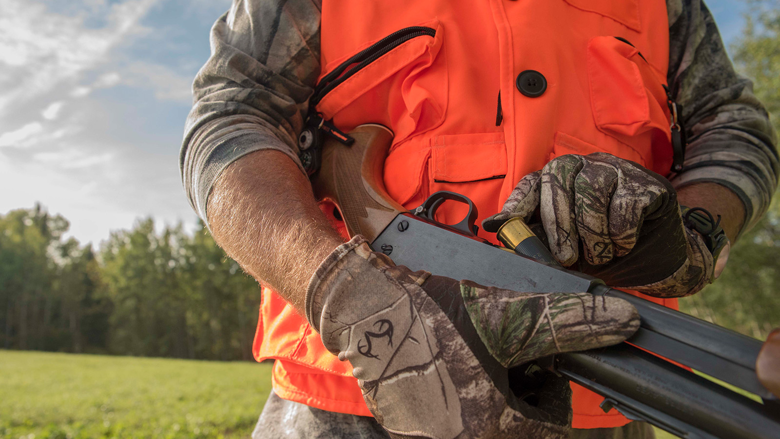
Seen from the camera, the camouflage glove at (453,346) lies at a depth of 33.3 centimetres.
